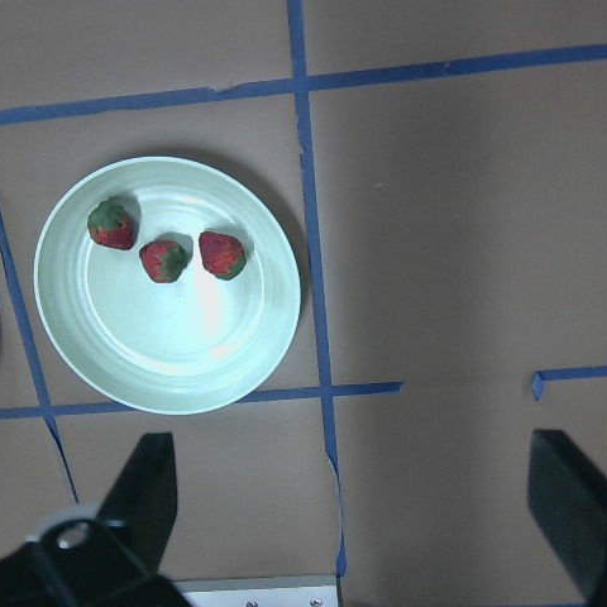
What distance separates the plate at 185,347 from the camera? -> 467 mm
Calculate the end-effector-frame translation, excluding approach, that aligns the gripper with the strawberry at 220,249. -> Left 79 mm / up 21 mm
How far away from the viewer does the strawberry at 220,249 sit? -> 417 mm
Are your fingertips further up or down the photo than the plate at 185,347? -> Down
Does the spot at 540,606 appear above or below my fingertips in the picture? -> Below
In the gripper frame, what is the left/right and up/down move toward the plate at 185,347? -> Left 116 mm / down 60 mm
